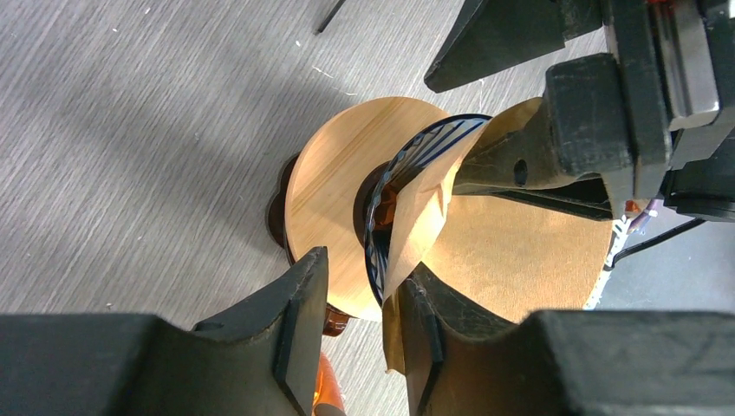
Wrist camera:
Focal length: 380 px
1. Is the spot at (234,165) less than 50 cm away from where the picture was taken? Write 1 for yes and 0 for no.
1
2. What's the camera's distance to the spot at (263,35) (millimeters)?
about 248 mm
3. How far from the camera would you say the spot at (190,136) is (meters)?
about 0.237 m
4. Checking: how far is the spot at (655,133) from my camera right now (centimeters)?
about 6.5 cm
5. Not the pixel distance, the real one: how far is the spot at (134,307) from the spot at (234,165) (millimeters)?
about 110 mm
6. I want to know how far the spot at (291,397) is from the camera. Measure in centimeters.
about 7.9 cm
